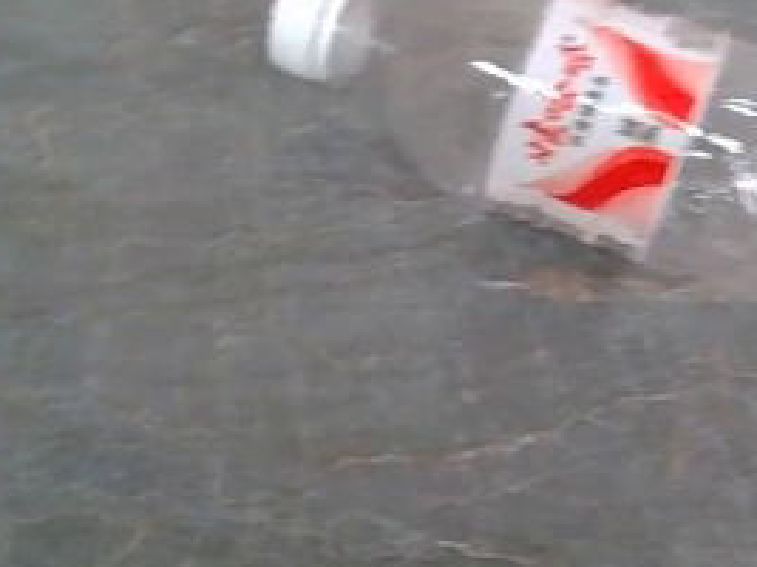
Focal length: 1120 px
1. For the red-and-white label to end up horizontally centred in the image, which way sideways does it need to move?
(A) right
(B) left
(B) left
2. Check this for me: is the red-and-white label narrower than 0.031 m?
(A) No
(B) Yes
(A) No
